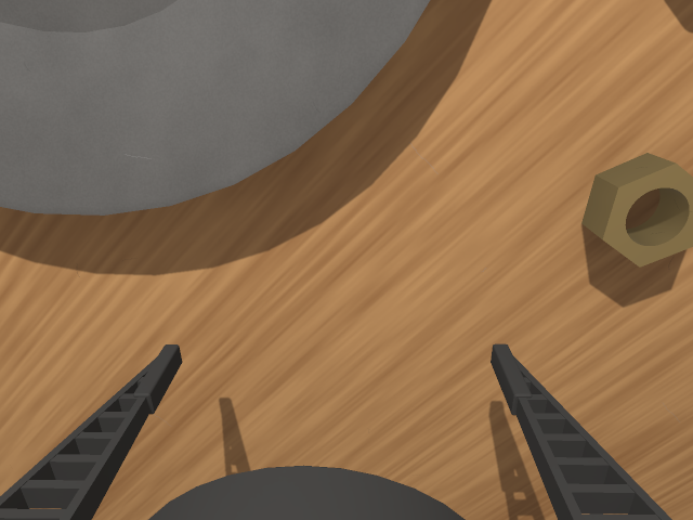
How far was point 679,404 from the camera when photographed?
0.710ft

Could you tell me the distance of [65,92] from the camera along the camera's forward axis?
0.512ft

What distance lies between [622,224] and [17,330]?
239mm

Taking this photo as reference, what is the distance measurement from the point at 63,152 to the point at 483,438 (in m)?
0.207

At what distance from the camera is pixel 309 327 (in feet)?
0.663

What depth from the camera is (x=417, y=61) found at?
160mm

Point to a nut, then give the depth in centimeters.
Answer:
(666, 220), 17.3 centimeters

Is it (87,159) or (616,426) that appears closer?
(87,159)

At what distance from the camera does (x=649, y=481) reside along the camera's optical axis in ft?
0.773

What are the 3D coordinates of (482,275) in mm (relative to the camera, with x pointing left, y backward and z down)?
(-54, -192, 6)

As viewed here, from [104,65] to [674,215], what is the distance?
0.651ft

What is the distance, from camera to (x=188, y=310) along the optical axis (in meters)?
0.199

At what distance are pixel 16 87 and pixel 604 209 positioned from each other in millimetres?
199

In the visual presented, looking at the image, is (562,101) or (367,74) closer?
(367,74)

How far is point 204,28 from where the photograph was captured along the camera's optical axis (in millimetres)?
150

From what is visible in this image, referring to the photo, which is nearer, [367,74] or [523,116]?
[367,74]

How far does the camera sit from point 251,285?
0.638 feet

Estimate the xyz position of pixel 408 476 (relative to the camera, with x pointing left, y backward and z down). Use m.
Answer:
(-0.030, -0.236, 0.105)
